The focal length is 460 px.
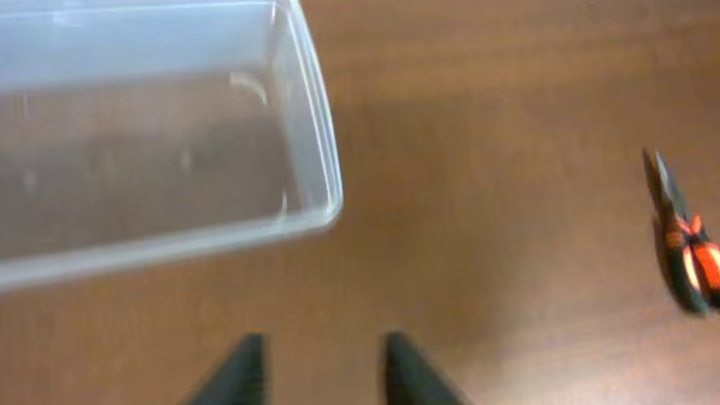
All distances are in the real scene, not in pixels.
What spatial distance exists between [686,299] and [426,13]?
0.381 meters

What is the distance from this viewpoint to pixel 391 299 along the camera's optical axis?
0.393 metres

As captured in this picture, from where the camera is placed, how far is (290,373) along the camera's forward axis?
356mm

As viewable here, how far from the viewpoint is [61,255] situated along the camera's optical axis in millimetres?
336

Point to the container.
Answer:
[100,149]

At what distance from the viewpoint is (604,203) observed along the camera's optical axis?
477 mm

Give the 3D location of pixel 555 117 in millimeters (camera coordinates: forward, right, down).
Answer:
(493, 204, -89)

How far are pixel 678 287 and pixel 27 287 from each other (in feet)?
1.877

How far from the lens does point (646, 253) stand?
472 mm

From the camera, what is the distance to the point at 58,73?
372mm

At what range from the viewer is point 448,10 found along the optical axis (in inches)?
19.60

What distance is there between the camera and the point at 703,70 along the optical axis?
1.867ft

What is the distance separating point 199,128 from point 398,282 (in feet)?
0.711

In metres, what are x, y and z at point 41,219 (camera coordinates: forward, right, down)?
(0.339, -0.246, 0.013)

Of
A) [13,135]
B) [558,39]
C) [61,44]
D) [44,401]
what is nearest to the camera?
[44,401]

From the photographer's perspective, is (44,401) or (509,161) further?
(509,161)

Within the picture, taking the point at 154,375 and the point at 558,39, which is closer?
the point at 154,375

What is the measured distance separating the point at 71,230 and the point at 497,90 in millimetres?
415
